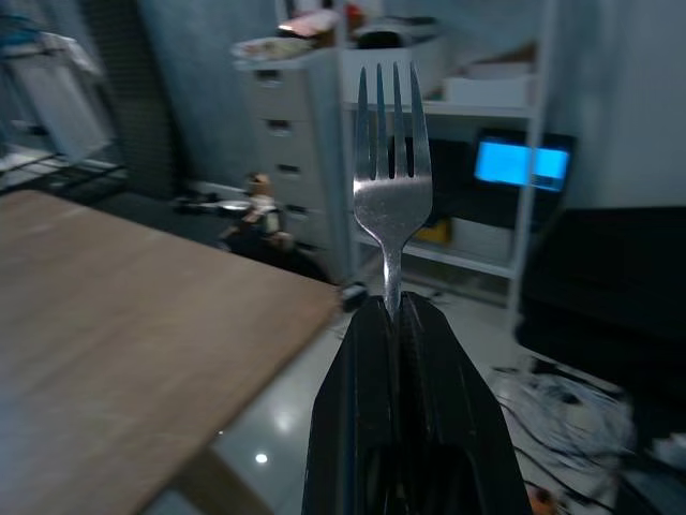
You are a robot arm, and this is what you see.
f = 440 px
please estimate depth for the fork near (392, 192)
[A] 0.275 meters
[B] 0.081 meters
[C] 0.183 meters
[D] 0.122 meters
[D] 0.122 meters
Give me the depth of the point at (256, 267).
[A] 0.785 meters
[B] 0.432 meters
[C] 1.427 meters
[B] 0.432 meters
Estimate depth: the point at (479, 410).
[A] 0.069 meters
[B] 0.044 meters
[A] 0.069 meters
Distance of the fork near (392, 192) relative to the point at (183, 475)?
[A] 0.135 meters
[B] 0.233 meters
[B] 0.233 meters
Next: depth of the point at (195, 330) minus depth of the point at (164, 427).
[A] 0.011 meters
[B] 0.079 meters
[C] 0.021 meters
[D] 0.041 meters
[B] 0.079 meters
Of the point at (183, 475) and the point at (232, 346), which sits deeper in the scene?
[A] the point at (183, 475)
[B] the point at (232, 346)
[B] the point at (232, 346)
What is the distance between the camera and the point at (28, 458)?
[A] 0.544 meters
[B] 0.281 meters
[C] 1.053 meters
[B] 0.281 meters
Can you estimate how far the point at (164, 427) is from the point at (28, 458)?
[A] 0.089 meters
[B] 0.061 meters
[A] 0.089 meters
